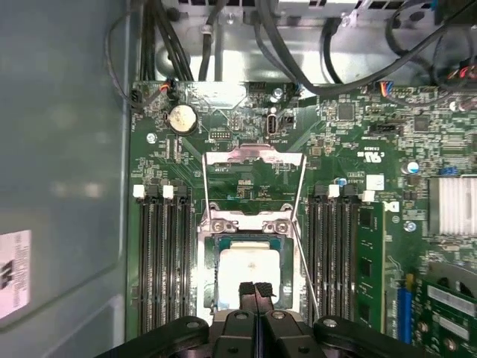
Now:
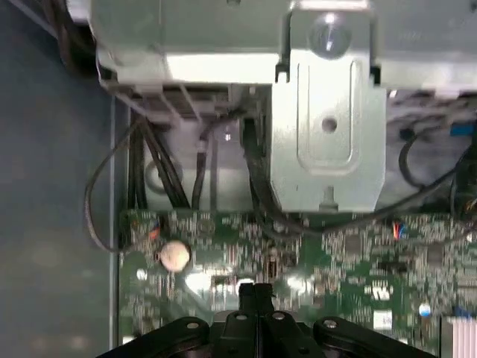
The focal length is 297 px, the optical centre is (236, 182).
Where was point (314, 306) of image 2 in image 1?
[311, 168]
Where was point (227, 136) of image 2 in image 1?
[230, 21]
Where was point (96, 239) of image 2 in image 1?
[114, 77]
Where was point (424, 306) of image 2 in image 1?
[413, 164]
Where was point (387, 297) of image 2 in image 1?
[378, 161]
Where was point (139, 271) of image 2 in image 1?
[148, 136]
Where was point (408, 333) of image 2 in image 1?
[398, 195]
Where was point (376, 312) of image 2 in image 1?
[368, 176]
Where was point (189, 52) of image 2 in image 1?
out of view
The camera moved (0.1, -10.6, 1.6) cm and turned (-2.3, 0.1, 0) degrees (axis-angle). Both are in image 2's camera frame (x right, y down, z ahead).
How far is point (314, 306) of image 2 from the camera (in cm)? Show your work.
Match in image 1: (311, 168)
Lens distortion: small
Without the rotation = (311, 168) rotated by (2.3, -0.1, 0) degrees = (311, 156)
Shift in y = 156 − 306 = -150 px
Pixels from centre = 156 − 182 = -26 px
Depth = (focal length × move down − pixels from centre × move ahead) ÷ shift = (297 × (-10.6) − (-26) × 1.6) ÷ (-150) = (-3148.2 − (-41.6)) ÷ (-150) = -3106.6 ÷ (-150) = 20.7 cm
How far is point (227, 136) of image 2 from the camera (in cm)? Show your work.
Match in image 1: (230, 21)
Lens distortion: small
Without the rotation = (230, 21) rotated by (2.3, -0.1, 0) degrees = (229, 5)
Shift in y = 5 − 136 = -131 px
Pixels from centre = 5 − 182 = -177 px
Depth = (focal length × move down − pixels from centre × move ahead) ÷ shift = (297 × (-10.6) − (-177) × 1.6) ÷ (-131) = (-3148.2 − (-283.2)) ÷ (-131) = -2865 ÷ (-131) = 21.9 cm
